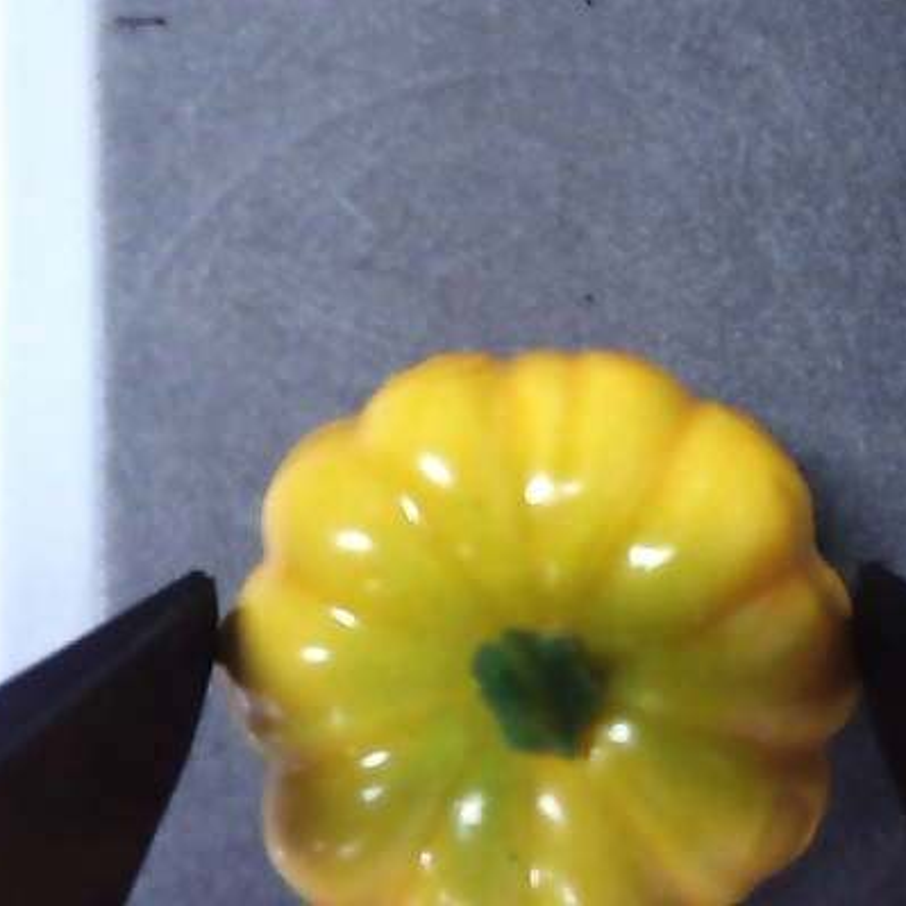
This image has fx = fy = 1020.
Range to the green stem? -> 9.8 cm
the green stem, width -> 1.2 cm
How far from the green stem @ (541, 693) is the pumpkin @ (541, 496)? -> 1.9 cm
